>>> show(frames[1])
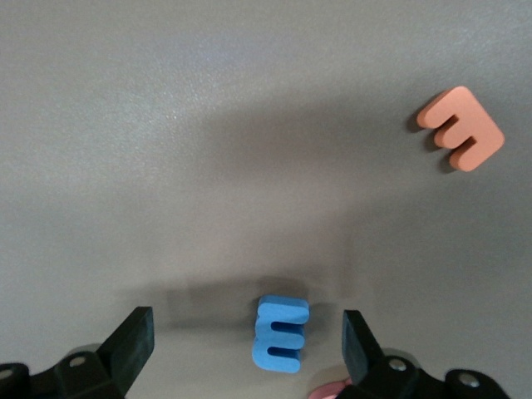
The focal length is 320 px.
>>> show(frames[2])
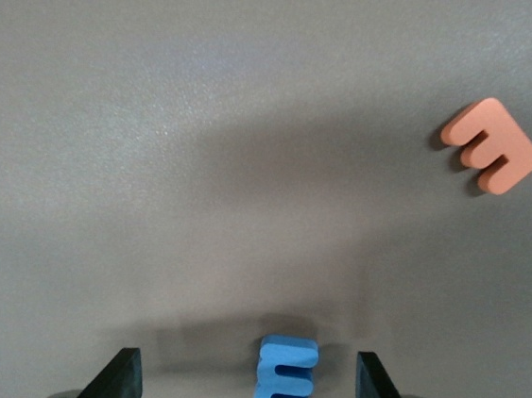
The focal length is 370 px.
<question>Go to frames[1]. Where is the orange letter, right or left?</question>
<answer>Right.</answer>
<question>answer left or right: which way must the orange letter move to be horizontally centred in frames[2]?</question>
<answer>Left.</answer>
